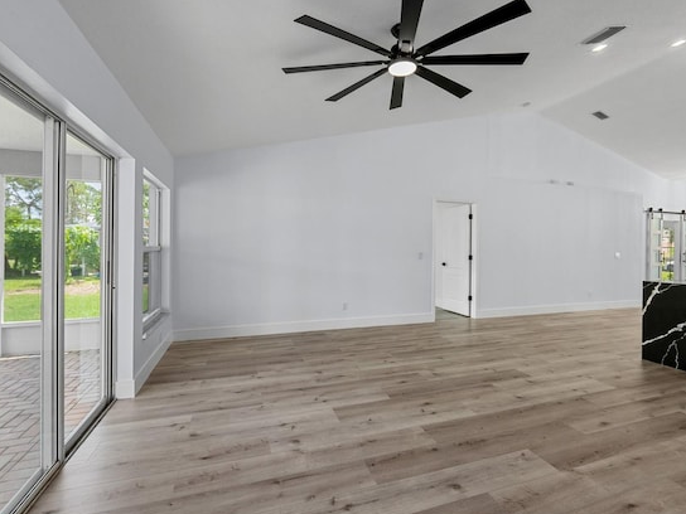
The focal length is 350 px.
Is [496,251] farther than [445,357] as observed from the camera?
Yes

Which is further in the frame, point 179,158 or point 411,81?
point 179,158

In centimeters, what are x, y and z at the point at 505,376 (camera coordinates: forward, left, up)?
(341, -160, -117)

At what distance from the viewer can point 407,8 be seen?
6.02 feet

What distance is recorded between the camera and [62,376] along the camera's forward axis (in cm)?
200

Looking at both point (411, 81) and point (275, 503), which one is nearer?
point (275, 503)

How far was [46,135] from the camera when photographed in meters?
1.92

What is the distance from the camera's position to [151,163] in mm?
3498

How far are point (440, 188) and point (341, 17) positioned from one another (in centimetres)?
393

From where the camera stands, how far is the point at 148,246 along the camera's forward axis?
397 cm

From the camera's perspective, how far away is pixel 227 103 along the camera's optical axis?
329 centimetres

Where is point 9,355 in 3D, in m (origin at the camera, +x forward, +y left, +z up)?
(1.68, 1.56, -0.46)

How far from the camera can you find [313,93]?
11.3 ft

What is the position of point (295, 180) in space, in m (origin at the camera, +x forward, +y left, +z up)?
(5.14, 0.68, 1.12)

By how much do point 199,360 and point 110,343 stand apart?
1.18 m

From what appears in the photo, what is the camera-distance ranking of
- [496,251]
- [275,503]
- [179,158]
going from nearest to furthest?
[275,503]
[179,158]
[496,251]

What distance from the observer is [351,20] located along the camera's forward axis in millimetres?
2413

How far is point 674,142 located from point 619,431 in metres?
6.75

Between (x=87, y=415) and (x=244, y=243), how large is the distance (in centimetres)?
276

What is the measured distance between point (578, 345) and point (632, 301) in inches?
170

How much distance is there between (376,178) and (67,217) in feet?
13.5

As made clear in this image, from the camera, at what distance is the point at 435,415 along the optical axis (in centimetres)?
261

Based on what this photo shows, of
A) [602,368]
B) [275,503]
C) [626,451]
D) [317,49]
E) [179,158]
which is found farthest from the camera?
[179,158]
